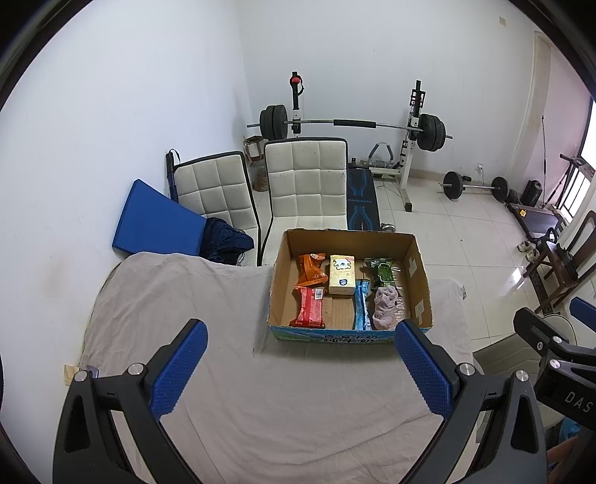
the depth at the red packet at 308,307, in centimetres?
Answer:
approx. 50.1 cm
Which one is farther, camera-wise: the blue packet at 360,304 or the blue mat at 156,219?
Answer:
the blue mat
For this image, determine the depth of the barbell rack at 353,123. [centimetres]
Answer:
approx. 160.8 cm
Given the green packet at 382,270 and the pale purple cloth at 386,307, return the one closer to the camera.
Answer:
the pale purple cloth
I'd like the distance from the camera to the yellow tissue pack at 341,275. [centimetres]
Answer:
approx. 55.1 cm
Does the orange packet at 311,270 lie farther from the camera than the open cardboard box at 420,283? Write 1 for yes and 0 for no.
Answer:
1
